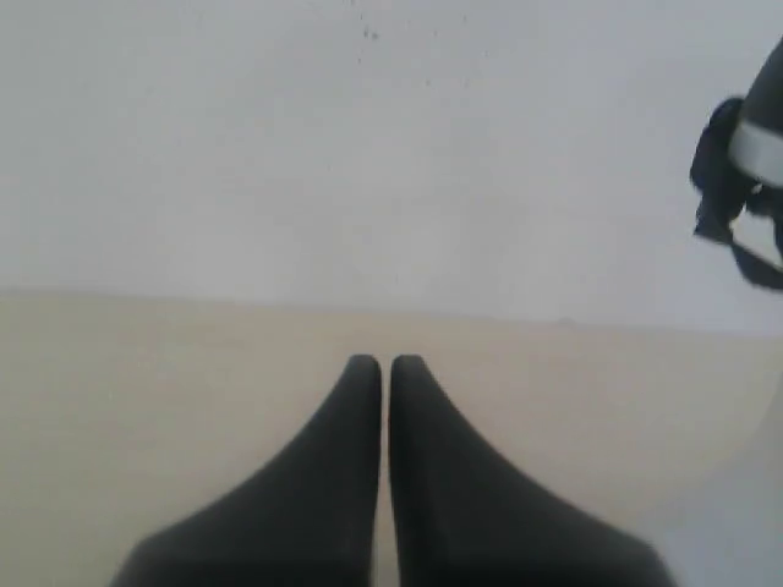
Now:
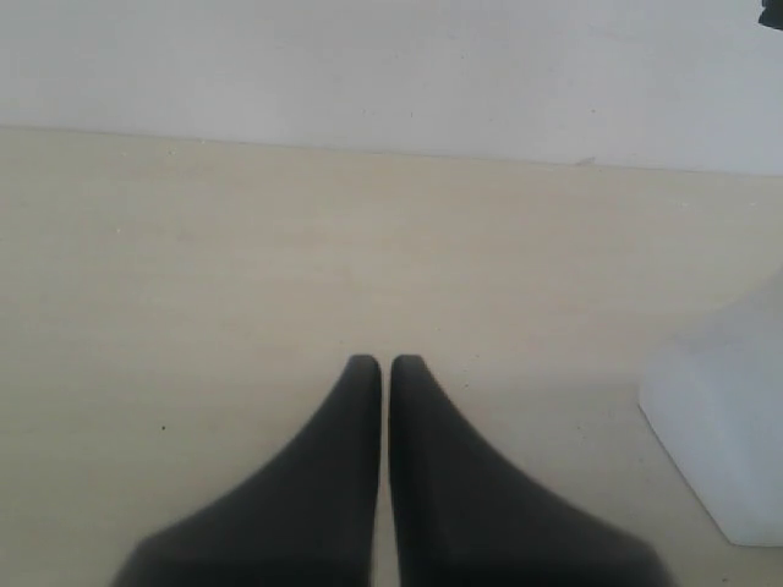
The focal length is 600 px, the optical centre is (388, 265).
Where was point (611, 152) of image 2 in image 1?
[586, 309]
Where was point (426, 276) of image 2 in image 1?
hidden
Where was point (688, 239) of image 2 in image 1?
[666, 396]
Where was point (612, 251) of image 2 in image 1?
[593, 409]
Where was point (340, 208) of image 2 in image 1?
[329, 368]
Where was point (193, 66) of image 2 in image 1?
[196, 236]
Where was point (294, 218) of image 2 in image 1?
[283, 379]
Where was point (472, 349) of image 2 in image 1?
hidden
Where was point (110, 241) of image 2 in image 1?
[102, 407]
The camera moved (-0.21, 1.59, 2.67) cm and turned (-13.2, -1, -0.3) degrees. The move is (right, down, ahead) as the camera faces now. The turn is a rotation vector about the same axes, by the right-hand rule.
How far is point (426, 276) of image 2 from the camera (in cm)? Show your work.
In image 1: hidden, so can't triangulate
Depth ≈ 46.8 cm
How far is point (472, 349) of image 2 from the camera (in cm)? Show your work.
In image 1: hidden, so can't triangulate
Depth ≈ 40.5 cm
